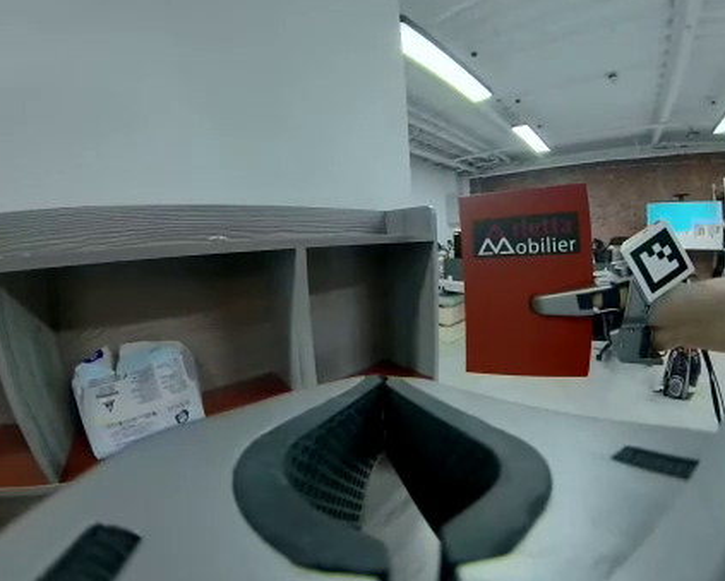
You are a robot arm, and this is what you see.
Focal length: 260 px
### Report the depth value at point [516, 151]. Round it.
3.90 meters.

### depth of the book at [527, 281]
Round it.
0.30 meters.

### Tell me the depth offset from point [281, 283] to point [436, 113]. Round it.
2.49 meters.

### At what distance from the camera does point [225, 345] appear? Round it.
0.37 meters.

### Which is farther from the spot the photo was taken from, point [276, 307] or point [353, 185]?
Point [353, 185].

### Tell me the distance between the camera and point [609, 218]. Round it.
3.24 meters.

